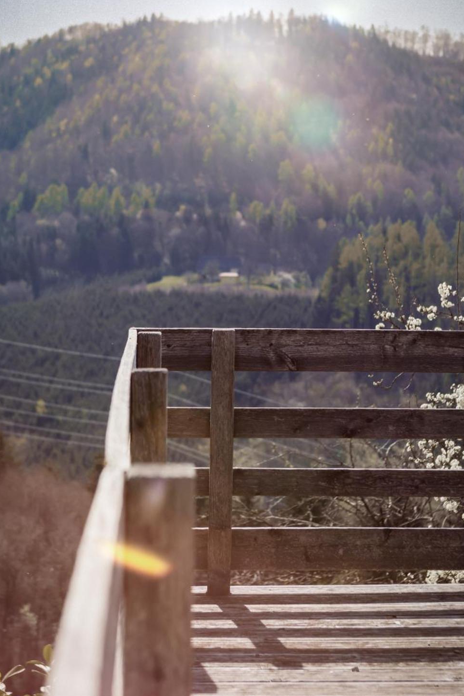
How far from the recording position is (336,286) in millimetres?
72262

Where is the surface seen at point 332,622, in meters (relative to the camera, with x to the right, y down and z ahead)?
(0.46, 1.26, 3.86)

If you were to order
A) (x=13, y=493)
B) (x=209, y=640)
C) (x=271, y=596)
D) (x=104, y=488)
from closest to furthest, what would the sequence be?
(x=104, y=488)
(x=209, y=640)
(x=271, y=596)
(x=13, y=493)

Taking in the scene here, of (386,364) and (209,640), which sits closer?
(209,640)

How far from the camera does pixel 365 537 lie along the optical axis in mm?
4253

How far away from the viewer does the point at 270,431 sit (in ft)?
13.9

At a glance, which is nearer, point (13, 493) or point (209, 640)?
point (209, 640)

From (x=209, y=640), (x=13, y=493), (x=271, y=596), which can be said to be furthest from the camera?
(x=13, y=493)

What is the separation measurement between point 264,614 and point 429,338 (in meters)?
1.59

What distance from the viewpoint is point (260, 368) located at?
4210 mm

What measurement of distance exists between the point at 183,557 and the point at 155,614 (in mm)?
92

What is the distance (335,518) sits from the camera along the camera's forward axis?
9.89 m

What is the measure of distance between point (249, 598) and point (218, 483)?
59 cm

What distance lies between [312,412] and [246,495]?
588 mm

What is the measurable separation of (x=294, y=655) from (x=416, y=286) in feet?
198

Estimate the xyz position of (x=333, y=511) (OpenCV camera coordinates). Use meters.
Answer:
(1.19, 1.91, 9.76)

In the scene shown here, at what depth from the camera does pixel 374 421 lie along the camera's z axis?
4.27m

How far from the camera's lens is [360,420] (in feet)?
14.0

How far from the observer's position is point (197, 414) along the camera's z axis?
424cm

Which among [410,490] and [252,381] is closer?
[410,490]

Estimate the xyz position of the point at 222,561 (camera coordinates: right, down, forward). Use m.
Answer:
(-0.05, 1.06, 4.19)

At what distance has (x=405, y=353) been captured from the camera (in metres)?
4.27

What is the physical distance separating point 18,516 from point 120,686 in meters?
62.3
